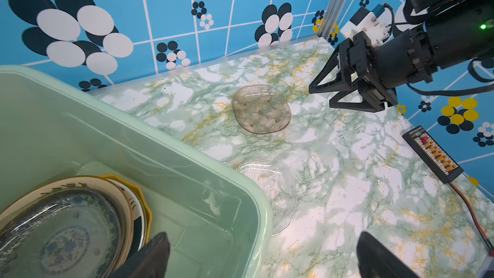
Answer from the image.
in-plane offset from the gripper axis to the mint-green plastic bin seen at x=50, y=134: 30.3 cm to the left / 3.9 cm down
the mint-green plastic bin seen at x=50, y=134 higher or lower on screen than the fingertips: higher
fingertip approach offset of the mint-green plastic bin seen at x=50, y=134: 18.5 cm
